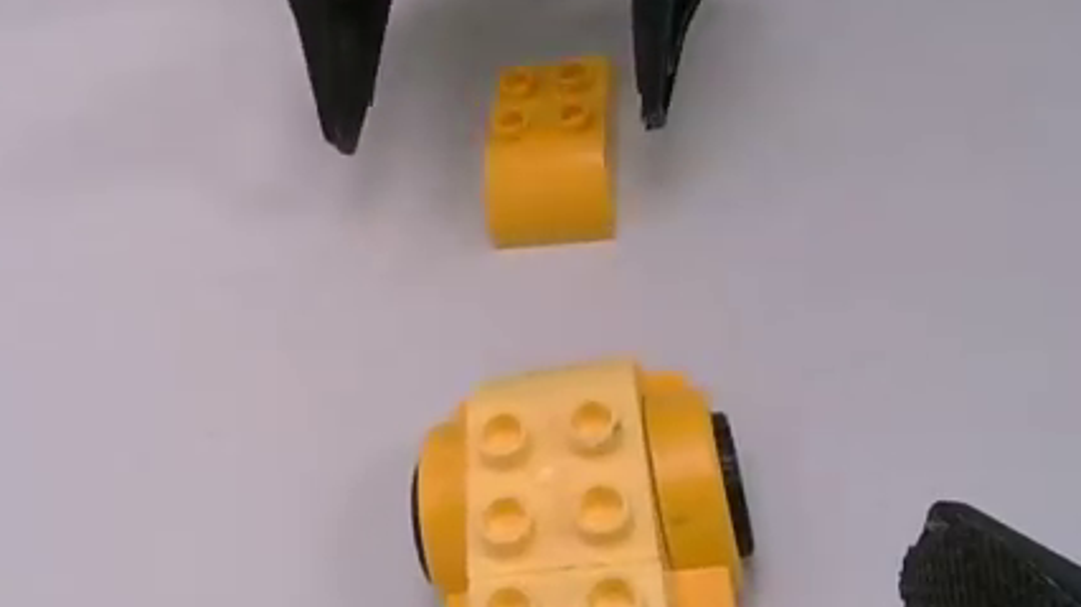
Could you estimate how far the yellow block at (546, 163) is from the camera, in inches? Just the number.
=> 9.8
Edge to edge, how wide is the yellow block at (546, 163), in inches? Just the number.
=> 1.2
